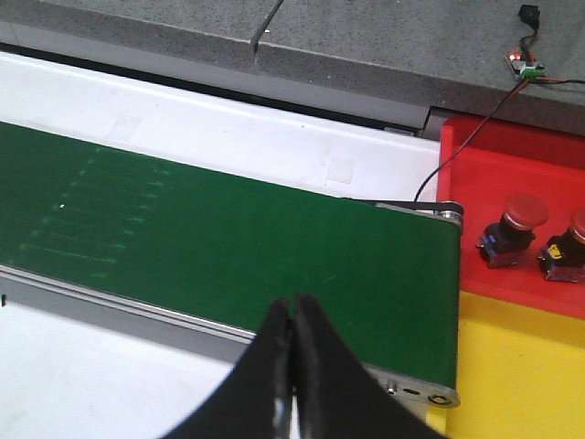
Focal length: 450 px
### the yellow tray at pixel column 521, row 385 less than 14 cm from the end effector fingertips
no

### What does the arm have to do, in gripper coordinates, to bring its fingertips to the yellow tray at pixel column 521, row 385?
19.0 cm to the right; 19.8 cm down; 19.9 cm forward

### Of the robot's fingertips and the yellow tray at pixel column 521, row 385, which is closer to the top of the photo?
the robot's fingertips

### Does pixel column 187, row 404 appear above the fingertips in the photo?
no

